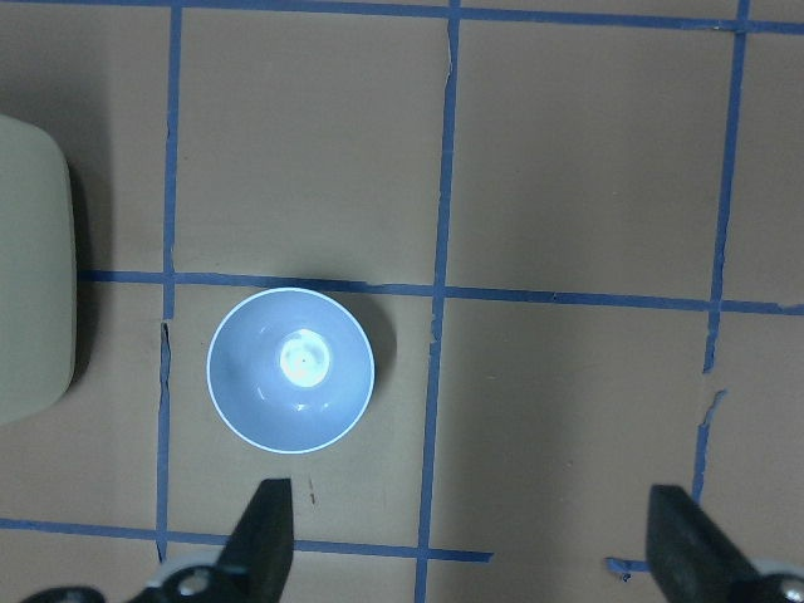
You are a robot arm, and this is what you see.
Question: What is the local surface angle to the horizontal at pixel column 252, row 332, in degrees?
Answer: 50°

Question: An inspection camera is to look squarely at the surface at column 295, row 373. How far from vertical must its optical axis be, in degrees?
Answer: 0°

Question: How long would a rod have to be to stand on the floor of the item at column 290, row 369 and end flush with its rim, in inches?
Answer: 1.9 inches

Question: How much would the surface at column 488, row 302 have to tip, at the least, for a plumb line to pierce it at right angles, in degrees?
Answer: 0°

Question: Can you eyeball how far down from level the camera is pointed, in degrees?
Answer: 85°

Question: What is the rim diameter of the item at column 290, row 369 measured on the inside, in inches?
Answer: 5.0 inches

